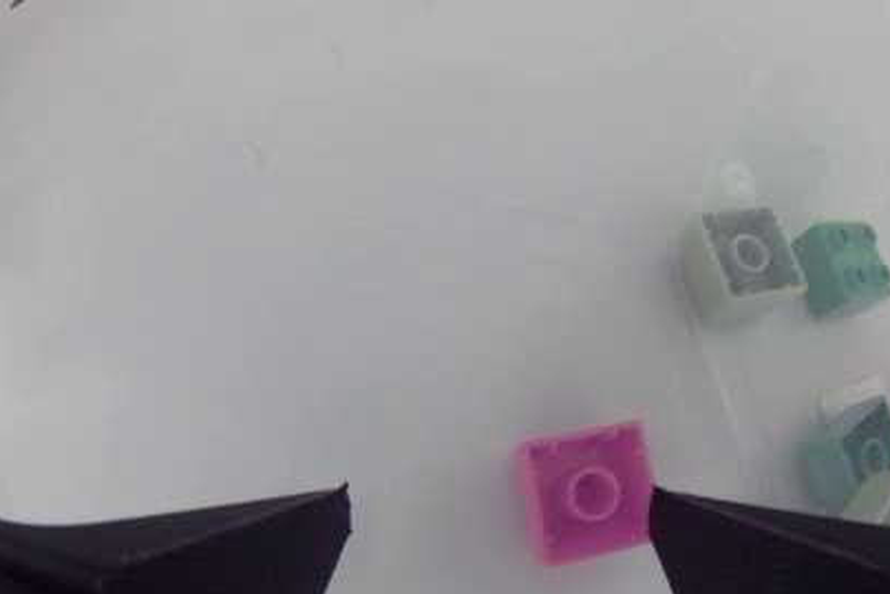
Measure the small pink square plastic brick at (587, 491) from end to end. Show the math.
Physical span ≈ 3.1 cm
Opposite edges: (575, 434), (601, 555)
Span in pixels = √((601 − 575)² + (555 − 434)²) = 124 px
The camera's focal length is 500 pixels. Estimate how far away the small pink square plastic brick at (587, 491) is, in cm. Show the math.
Depth = focal length × physical span ÷ span in pixels = 500 × 3.1 ÷ 124 = 12.5 cm
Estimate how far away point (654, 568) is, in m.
0.135
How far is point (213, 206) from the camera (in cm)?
15.0
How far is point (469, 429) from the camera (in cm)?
14.0
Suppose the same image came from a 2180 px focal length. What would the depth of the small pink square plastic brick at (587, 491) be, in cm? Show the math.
Depth = focal length × physical span ÷ span in pixels = 2180 × 3.1 ÷ 124 = 54.5 cm
